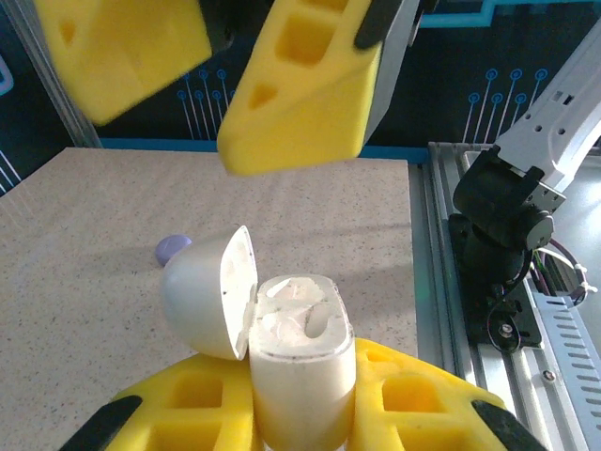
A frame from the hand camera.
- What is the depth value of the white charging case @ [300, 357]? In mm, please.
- It's 60 millimeters away.
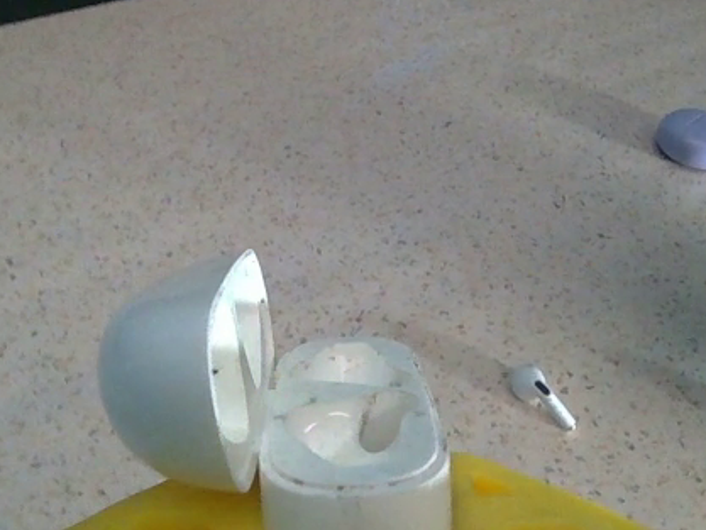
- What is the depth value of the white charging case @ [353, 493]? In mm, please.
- It's 61 millimeters away.
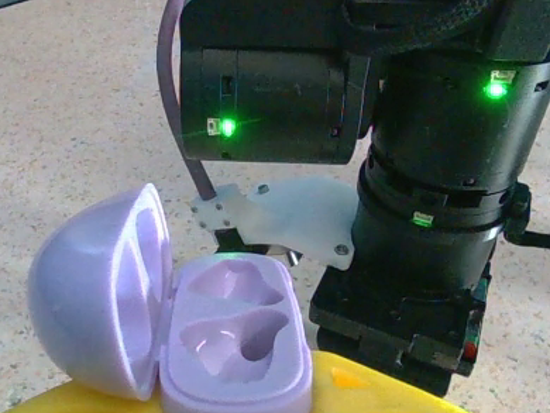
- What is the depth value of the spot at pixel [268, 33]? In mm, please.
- It's 166 millimeters away.
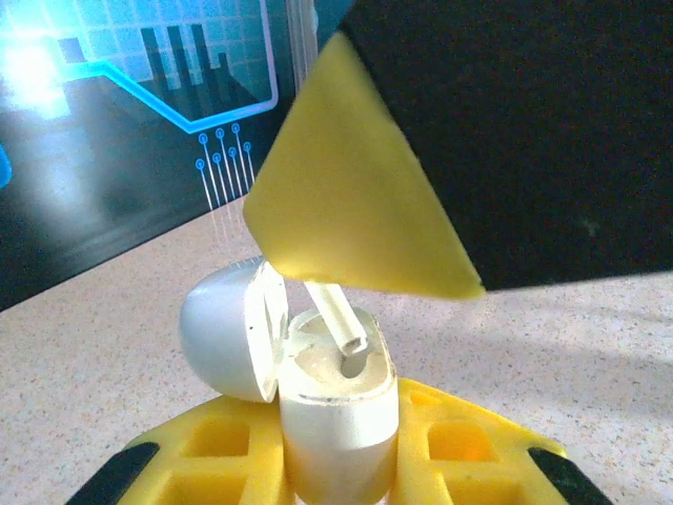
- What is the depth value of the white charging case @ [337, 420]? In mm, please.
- It's 60 millimeters away.
